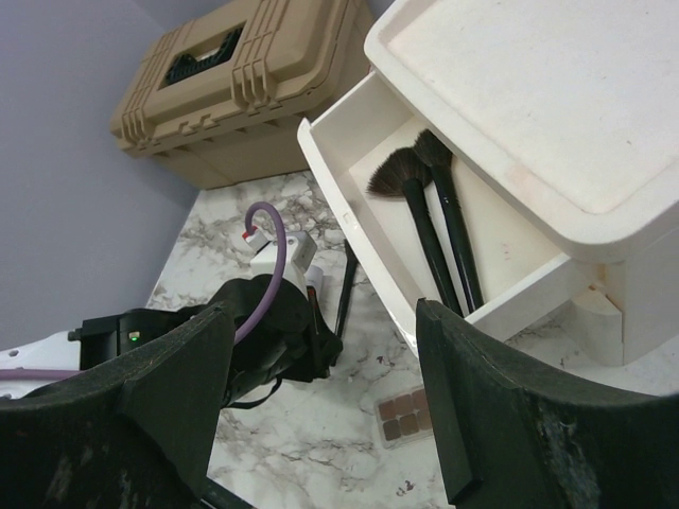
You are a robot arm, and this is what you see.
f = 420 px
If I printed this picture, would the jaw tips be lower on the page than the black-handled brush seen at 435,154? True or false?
True.
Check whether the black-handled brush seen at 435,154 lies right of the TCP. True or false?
True
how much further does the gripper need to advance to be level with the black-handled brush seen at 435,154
Approx. 20.8 cm.
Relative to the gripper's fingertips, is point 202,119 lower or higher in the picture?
Higher.
